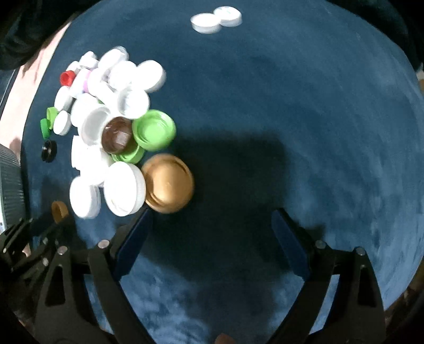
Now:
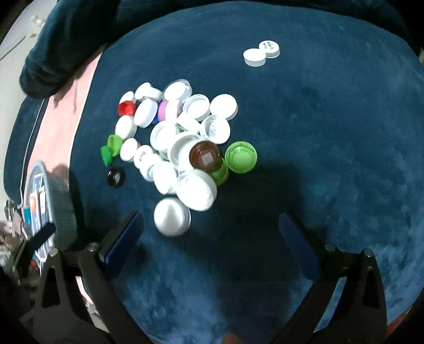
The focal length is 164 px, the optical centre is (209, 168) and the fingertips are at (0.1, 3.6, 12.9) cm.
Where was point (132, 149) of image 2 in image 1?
[63, 122]
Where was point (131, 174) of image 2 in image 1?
[61, 148]
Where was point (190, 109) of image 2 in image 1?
[111, 79]
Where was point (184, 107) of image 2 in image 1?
[109, 76]
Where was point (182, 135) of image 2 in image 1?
[93, 109]
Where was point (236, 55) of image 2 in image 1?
[186, 21]
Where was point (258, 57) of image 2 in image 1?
[210, 23]
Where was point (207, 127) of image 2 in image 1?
[122, 101]
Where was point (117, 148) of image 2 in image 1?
[52, 121]
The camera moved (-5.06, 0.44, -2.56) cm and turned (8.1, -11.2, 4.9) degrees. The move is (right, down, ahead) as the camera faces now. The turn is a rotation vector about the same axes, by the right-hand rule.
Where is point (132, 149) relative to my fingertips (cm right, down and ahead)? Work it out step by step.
In image 1: (63, 122)
Lens distortion: too large to triangulate
Depth by eye ~ 19.0 cm
Right of the camera ~ -9.8 cm
Down from the camera ~ -2.5 cm
From the fingertips = (right, down, depth) - fingertips = (-9.8, -2.5, 19.0) - (0.1, 3.6, 12.9) = (-9.9, -6.1, 6.1) cm
Between the fingers? no
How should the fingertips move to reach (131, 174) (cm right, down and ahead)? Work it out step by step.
In image 1: (61, 148)
Lens distortion: too large to triangulate
Depth by eye ~ 19.4 cm
Right of the camera ~ -10.1 cm
Down from the camera ~ 0.8 cm
From the fingertips = (right, down, depth) - fingertips = (-10.1, 0.8, 19.4) - (0.1, 3.6, 12.9) = (-10.2, -2.8, 6.5) cm
Between the fingers? no
